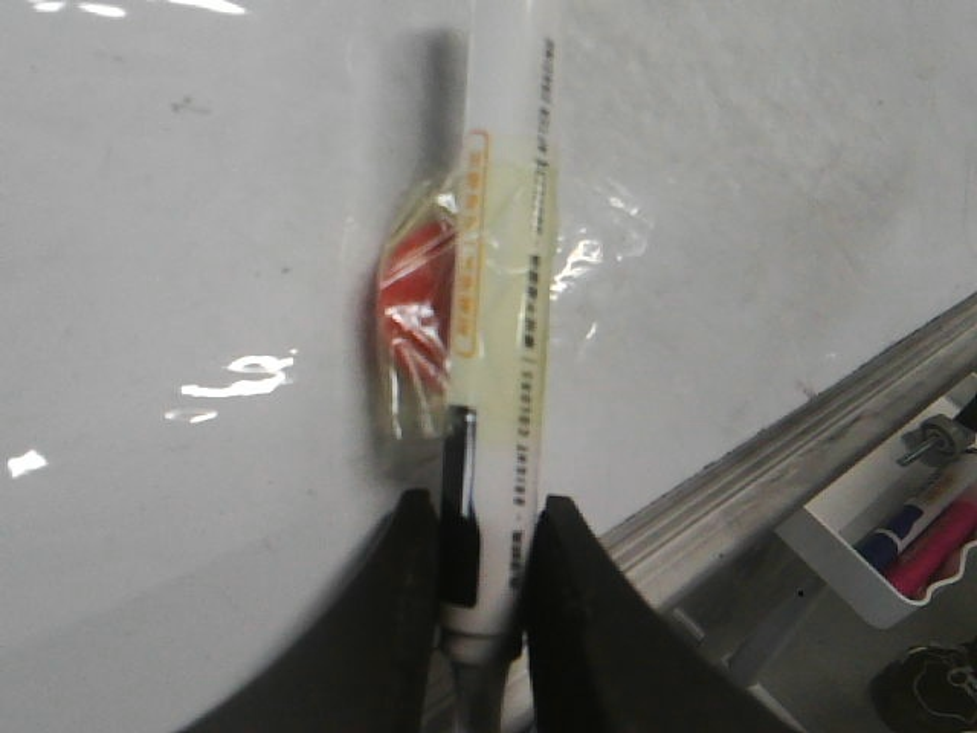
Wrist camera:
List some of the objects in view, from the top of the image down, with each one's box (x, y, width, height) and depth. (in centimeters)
red plastic wrapper: [376, 186, 79, 252], 12.3 cm
white drawer organizer: [777, 397, 200, 232], 36.7 cm
red marker: [885, 486, 92, 113], 36.4 cm

